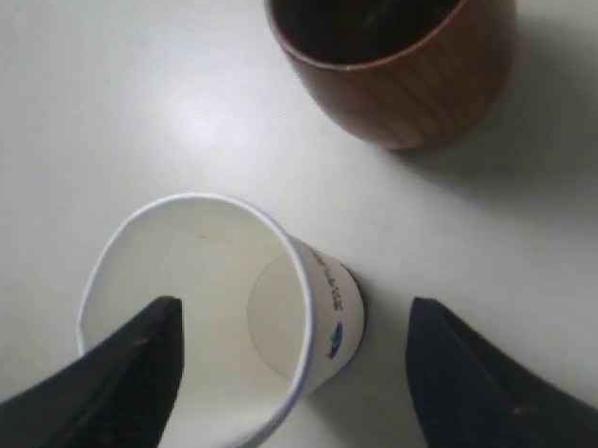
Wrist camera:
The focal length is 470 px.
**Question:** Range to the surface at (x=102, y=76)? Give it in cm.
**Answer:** 28.5 centimeters

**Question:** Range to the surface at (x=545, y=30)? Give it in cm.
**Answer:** 17.9 centimeters

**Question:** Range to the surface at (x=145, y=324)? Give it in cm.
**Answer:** 9.9 centimeters

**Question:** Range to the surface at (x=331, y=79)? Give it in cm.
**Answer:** 13.5 centimeters

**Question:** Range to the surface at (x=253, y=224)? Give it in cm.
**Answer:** 15.3 centimeters

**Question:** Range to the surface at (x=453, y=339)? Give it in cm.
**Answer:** 9.5 centimeters

